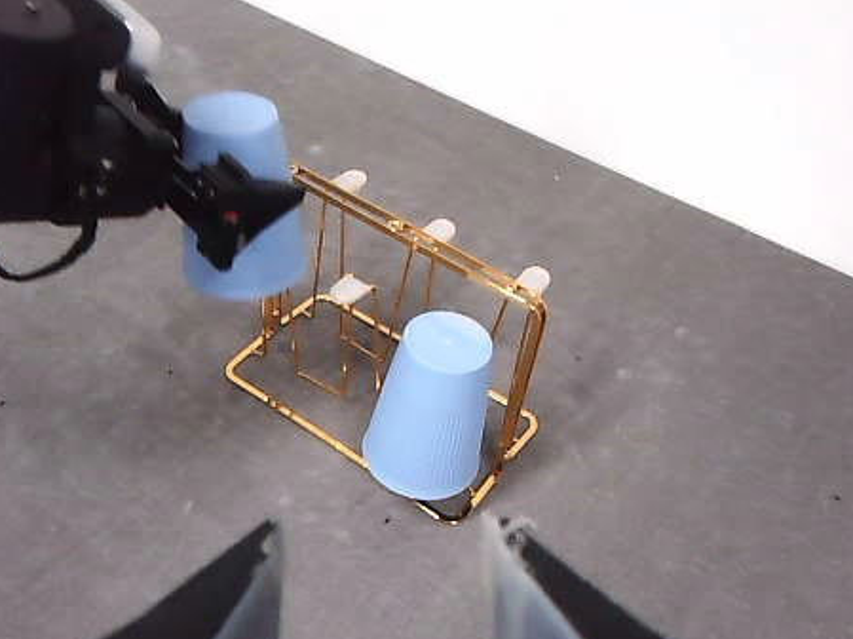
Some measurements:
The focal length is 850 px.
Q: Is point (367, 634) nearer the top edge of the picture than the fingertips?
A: No.
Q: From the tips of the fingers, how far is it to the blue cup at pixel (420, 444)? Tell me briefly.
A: Looks like 15.9 inches.
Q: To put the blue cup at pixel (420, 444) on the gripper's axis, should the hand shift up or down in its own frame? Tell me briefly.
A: Shift down.
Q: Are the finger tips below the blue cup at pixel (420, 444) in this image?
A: Yes.
